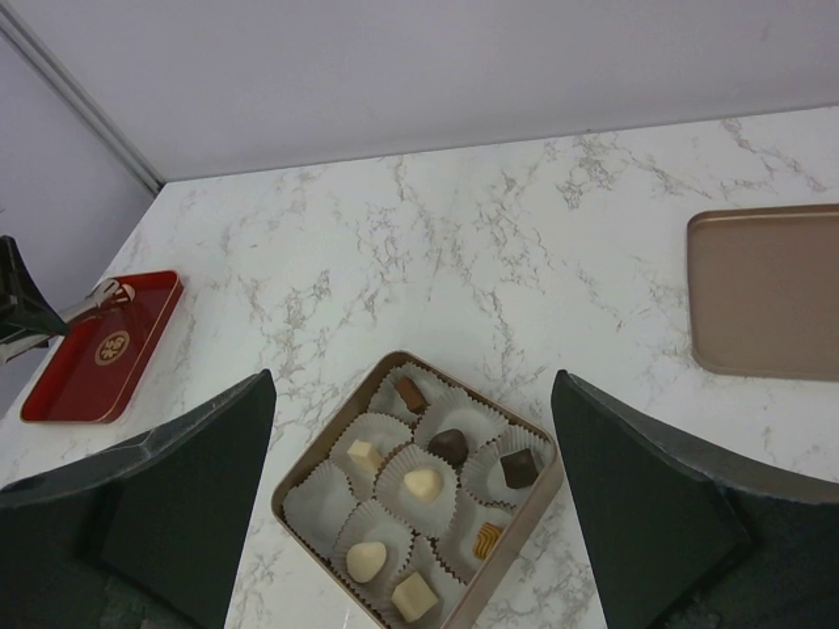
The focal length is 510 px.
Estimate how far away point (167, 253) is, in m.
0.807
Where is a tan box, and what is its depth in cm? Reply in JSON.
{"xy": [316, 454], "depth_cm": 46.1}
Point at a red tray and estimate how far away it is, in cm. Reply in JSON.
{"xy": [92, 374], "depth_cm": 69.0}
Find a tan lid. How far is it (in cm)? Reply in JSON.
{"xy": [774, 290], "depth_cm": 46.0}
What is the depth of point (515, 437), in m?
0.434
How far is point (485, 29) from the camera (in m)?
0.607
